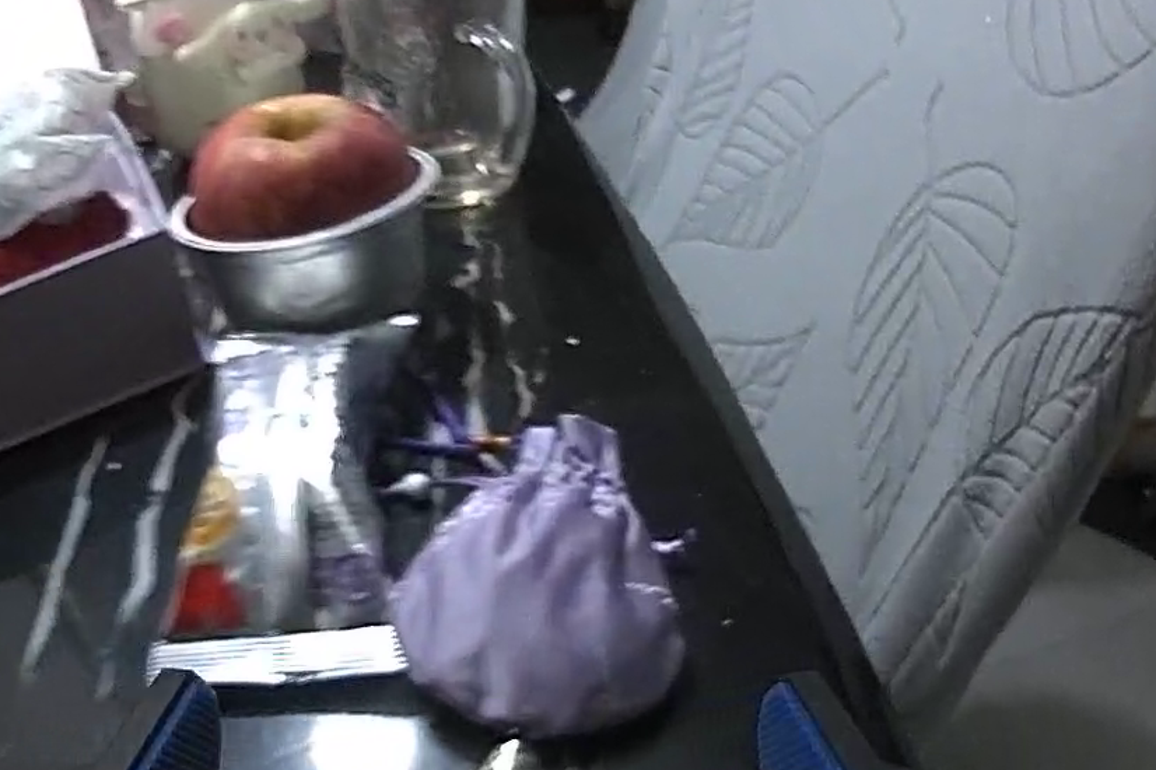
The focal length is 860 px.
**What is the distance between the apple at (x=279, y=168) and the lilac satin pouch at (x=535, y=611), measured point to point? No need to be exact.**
17 centimeters.

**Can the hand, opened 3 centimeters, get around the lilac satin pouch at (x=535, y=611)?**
No.

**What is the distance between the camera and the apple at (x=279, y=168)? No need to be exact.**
26 centimeters.

